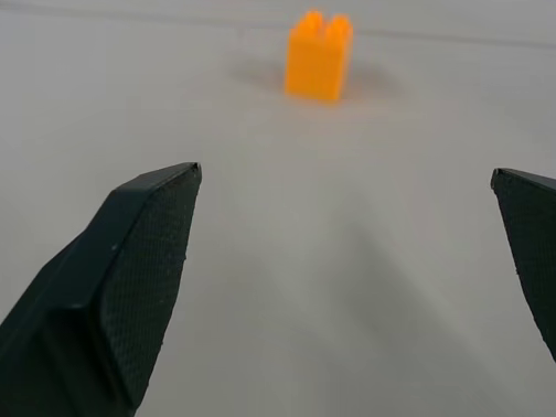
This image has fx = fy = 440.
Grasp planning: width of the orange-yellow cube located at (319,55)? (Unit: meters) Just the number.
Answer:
0.033
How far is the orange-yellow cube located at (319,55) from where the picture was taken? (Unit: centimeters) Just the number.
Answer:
23.2
